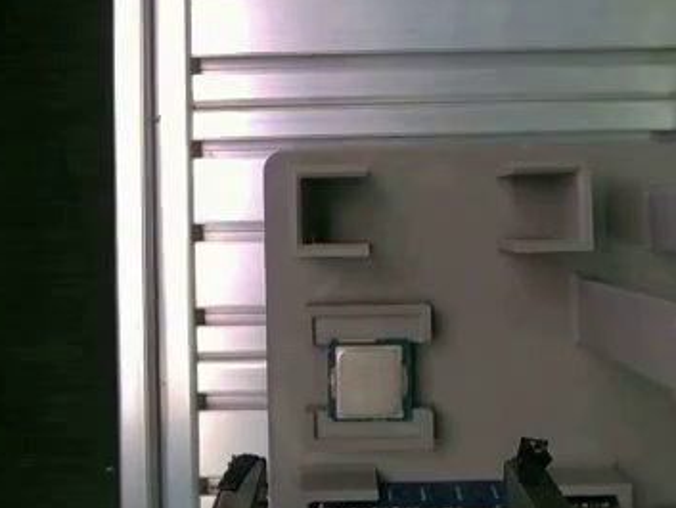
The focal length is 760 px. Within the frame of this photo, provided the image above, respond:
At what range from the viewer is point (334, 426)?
1.157 feet

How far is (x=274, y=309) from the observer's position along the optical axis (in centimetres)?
36.0

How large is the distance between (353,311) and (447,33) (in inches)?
5.51

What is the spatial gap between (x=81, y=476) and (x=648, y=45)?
1.158 metres

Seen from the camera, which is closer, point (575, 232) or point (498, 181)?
point (575, 232)

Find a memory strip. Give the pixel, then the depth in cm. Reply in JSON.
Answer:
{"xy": [439, 491], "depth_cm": 35.3}

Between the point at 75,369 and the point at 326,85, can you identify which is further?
the point at 75,369

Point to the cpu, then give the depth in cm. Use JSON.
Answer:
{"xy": [374, 378], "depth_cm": 34.7}

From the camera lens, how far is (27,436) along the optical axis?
4.110 feet

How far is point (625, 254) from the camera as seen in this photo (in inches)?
14.10

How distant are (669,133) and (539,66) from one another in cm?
7.1

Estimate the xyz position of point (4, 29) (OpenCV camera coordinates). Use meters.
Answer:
(-0.546, -0.367, 1.212)

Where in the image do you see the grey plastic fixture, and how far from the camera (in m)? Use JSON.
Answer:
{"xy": [496, 273], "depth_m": 0.357}

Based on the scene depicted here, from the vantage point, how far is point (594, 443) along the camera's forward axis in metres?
0.362

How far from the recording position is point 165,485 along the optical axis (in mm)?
374

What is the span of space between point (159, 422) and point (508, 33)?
252 mm

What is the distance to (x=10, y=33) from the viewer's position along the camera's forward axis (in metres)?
1.212

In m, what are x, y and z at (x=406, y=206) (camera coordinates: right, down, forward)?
(0.032, -0.023, 0.357)

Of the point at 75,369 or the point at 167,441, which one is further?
the point at 75,369

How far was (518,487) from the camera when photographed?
0.137 m
